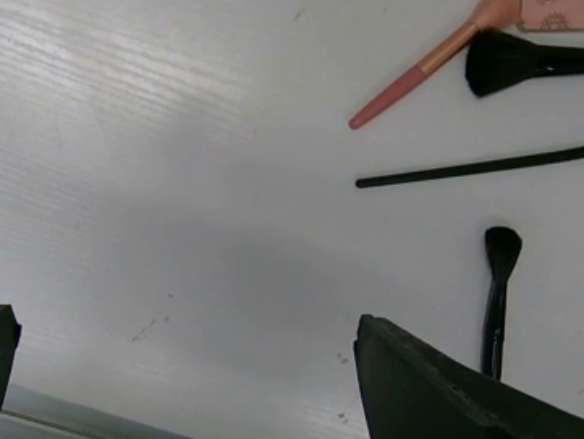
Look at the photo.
Between the spot at (57, 41) and the spot at (481, 269), the one lying at greater depth is the spot at (481, 269).
As far as I can tell, the spot at (395, 180) is 401 mm from the camera.
The spot at (342, 396) appears at a camera distance of 420 mm.
The spot at (309, 274) appears at a camera distance of 404 mm.
